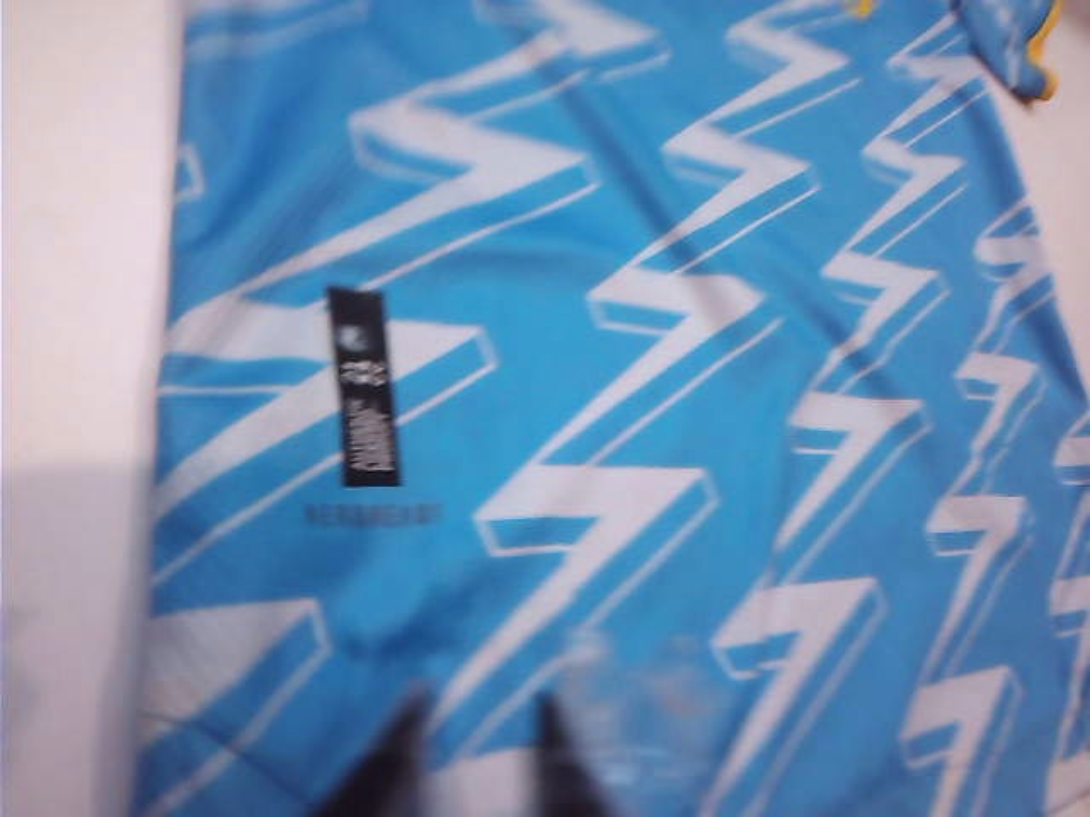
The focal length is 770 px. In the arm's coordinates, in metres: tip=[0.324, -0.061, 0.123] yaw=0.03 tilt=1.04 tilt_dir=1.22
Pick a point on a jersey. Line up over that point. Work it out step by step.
Jersey: pixel (648, 428)
Going straight down, the gripper lands at: (281, 731)
Error right in the picture ≈ 0.101 m
Error up in the picture ≈ 0.094 m
Picture right, in the arm's axes = (cos(yaw), sin(yaw)) = (cos(0.03), sin(0.03)) = (1.000, 0.030)
Picture up, in the arm's axes = (-sin(yaw), cos(yaw)) = (-0.030, 1.000)
Move = error right × picture right + error up × picture up = 0.101 × (1.000, 0.030) + 0.094 × (-0.030, 1.000) = (0.098, 0.097) m
Goal = tip + move = (0.324, -0.061) + (0.098, 0.097) = (0.422, 0.036) m
Distance to move = √(0.098² + 0.097²) = 0.138 m
Lined up before moving (within 0.02 m)? 0.138 ≥ 0.02, so no
